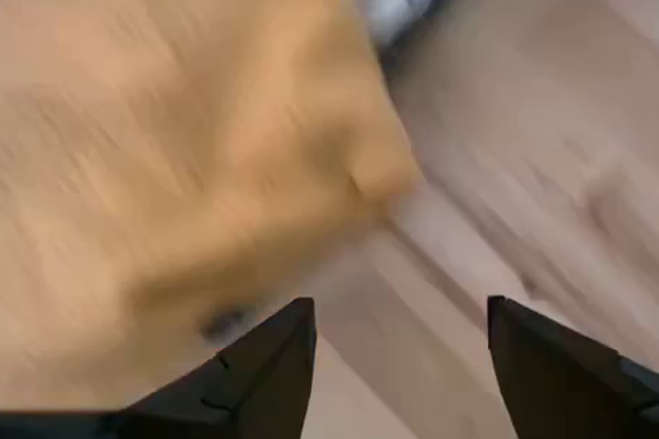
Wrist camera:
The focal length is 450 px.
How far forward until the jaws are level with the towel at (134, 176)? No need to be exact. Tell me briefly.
Estimated 7cm.
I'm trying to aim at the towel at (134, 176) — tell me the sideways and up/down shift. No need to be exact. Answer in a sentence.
That's 10cm to the left and 2cm up.
